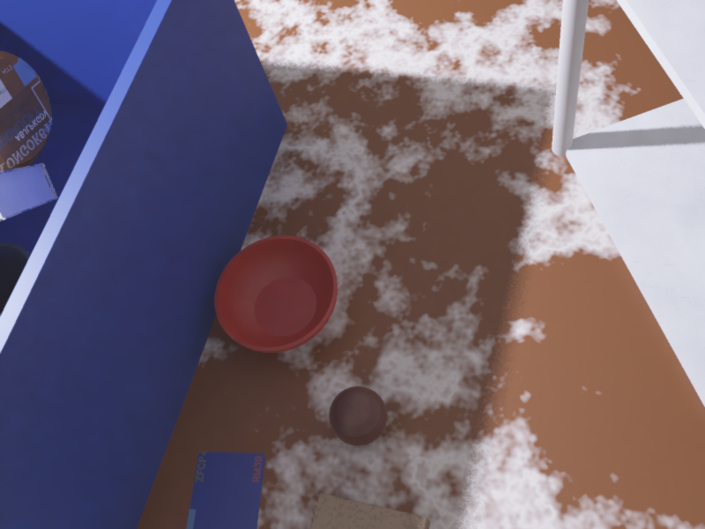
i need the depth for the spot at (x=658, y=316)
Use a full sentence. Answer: The image puts the spot at (x=658, y=316) at a depth of 56.3 centimetres.
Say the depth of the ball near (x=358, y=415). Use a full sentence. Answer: The ball near (x=358, y=415) appears at a camera distance of 53.6 centimetres.
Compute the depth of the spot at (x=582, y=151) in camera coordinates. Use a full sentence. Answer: In this image, the depth of the spot at (x=582, y=151) is roughly 63.7 centimetres.
